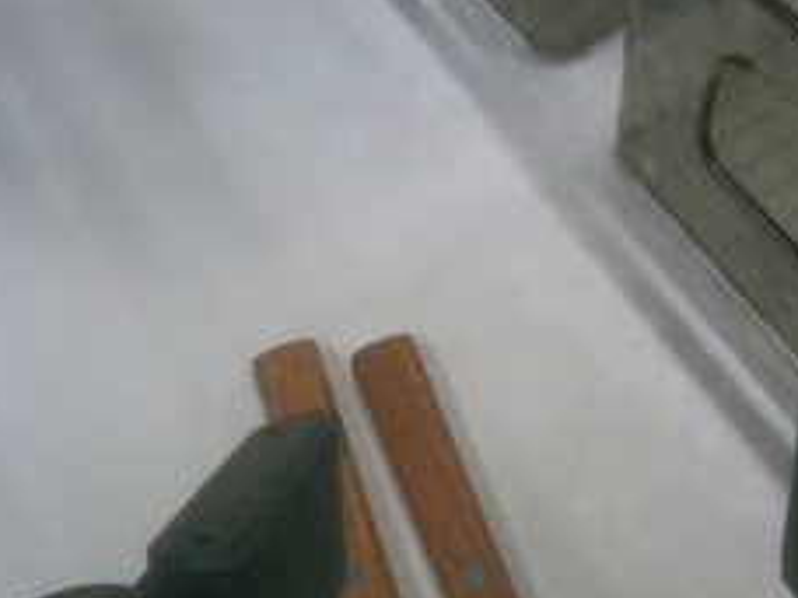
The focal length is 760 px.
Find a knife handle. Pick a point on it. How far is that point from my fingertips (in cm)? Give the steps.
Where the fingertips would meet: at (555, 453), depth ≈ 11.2 cm
Knife handle: at (390, 375), depth ≈ 18.3 cm
Forward = object depth − fingertip depth = 18.3 − 11.2 = 7.1 cm
Right of the fingertips ≈ -3.4 cm
Down from the fingertips ≈ -1.5 cm
Total distance = √(forward² + right² + down²) = √(7.1² + (-3.4)² + (-1.5)²) = 8.0 cm
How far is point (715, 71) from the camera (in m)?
0.152
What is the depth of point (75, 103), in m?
0.232
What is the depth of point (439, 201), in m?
0.212
